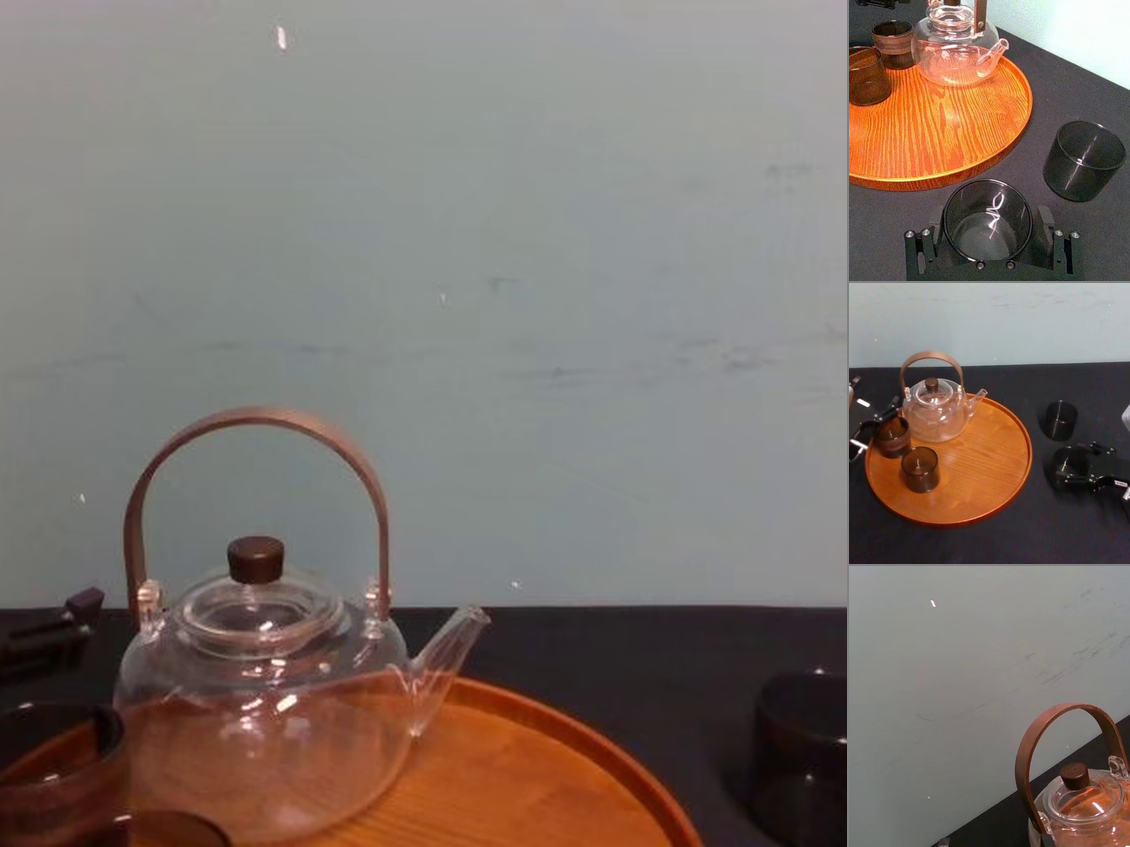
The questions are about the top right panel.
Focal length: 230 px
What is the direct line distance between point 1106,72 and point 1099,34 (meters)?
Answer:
Best guess: 0.067 m.
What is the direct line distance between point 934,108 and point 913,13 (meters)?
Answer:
Best guess: 0.415 m.
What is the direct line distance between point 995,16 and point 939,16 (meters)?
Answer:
Best guess: 0.278 m.
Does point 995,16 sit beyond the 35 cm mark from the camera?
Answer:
yes
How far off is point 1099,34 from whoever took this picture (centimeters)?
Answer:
Looks like 39.5 cm.
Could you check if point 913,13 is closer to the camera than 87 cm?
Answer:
yes
